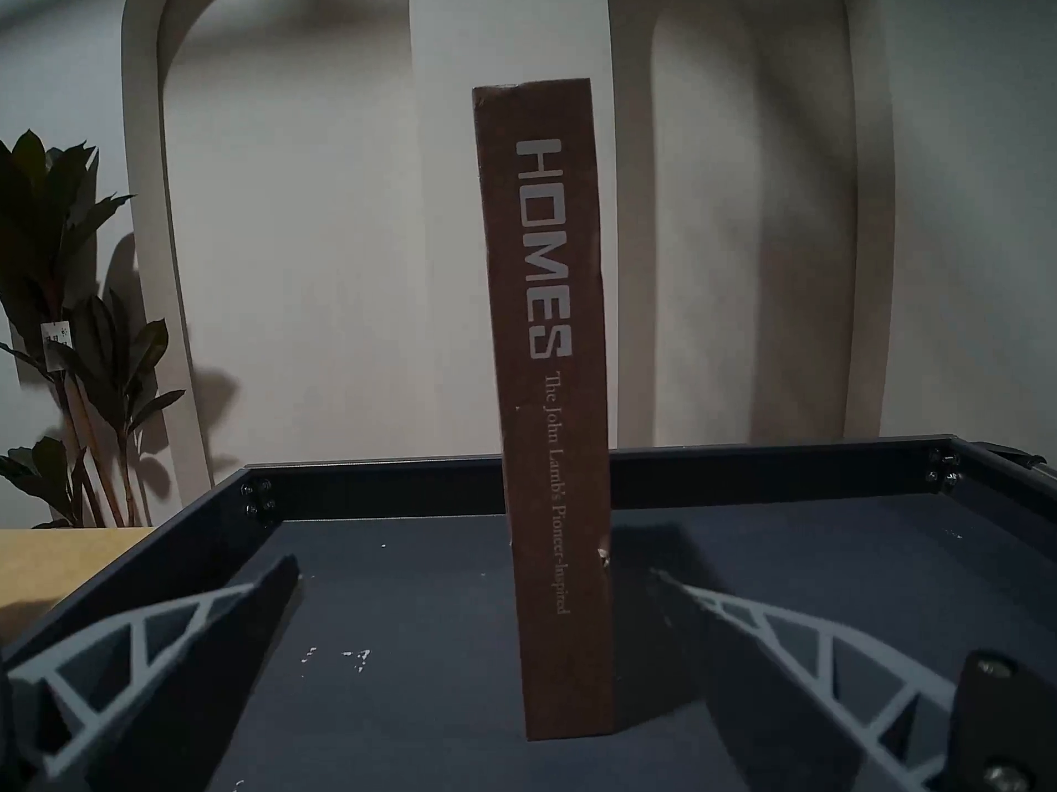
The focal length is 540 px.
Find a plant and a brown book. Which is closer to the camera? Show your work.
Plant: at (56, 481), depth ≈ 127.3 cm
Brown book: at (534, 126), depth ≈ 17.3 cm
Depths: 17.3 < 127.3
Closer: brown book
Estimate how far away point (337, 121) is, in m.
1.454
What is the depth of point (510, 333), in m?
0.193
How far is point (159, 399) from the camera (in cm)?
141.0
